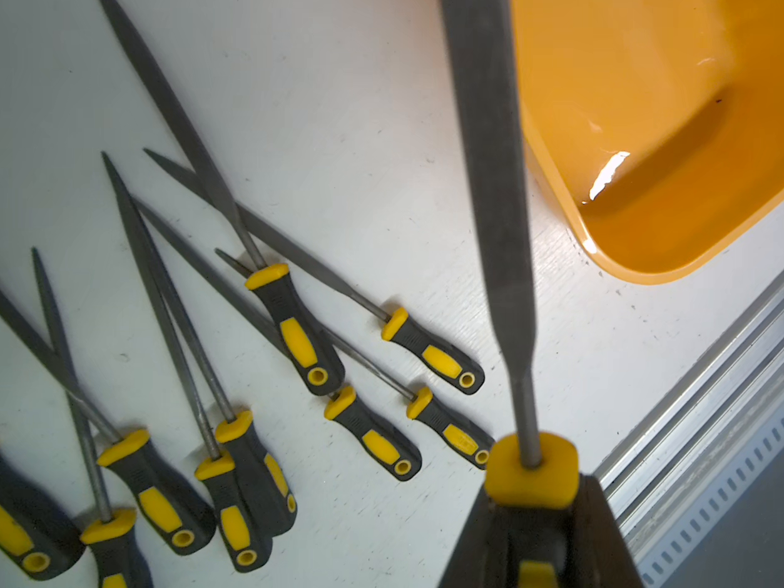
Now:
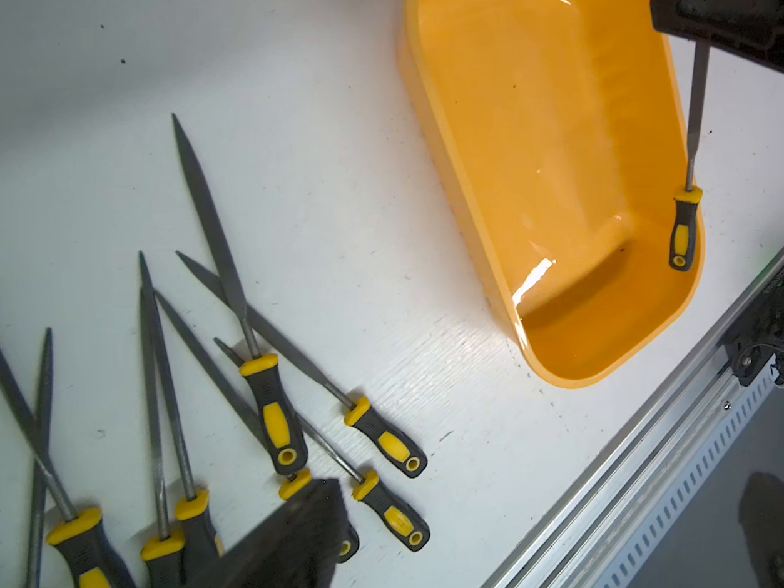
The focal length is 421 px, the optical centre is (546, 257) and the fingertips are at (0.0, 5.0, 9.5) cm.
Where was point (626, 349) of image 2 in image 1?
[729, 228]
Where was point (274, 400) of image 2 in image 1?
[290, 315]
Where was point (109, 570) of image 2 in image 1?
[168, 488]
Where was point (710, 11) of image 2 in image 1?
out of view
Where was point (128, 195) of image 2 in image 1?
[66, 81]
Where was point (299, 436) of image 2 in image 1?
[329, 353]
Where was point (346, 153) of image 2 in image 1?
out of view
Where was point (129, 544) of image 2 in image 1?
[185, 463]
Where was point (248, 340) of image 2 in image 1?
[247, 248]
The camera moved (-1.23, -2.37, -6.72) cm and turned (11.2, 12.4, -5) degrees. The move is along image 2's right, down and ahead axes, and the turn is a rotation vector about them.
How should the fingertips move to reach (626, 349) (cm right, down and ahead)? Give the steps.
Match in image 1: (729, 228)
Lens distortion: small, but non-square pixels can throw off triangulation
Estimated depth ≈ 29.0 cm
Right of the camera ≈ 5.5 cm
Down from the camera ≈ 5.9 cm
Offset = (right, down, depth) - fingertips = (5.5, 5.9, 29.0) - (0.0, 5.0, 9.5) = (5.5, 0.9, 19.5) cm
Between the fingers? no
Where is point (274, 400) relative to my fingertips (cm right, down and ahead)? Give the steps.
Match in image 1: (290, 315)
Lens distortion: small
Without the rotation = (290, 315) rotated by (-11.2, -12.4, 5) degrees = (116, 389)
Parallax in x = 116 - 274 = -158 px
Pixels from centre = 116 - 546 = -430 px
Depth = (focal length × move right - pixels from centre × move ahead) / parallax = (421 × (-1.23) - (-430) × (-6.72)) / (-158) = (-517.83 - 2889.6) / (-158) = -3407.43 / (-158) = 21.6 cm
Right of the camera ≈ -14.0 cm
Down from the camera ≈ 6.9 cm
Offset = (right, down, depth) - fingertips = (-14.0, 6.9, 21.6) - (0.0, 5.0, 9.5) = (-14.0, 1.9, 12.1) cm
Between the fingers? no
